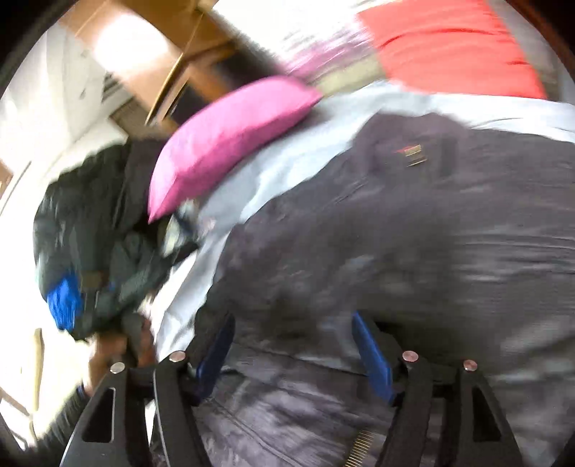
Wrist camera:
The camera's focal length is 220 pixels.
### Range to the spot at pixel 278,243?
0.244 m

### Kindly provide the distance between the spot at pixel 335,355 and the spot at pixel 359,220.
0.118 m

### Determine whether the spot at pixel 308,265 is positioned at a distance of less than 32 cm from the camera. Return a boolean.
True

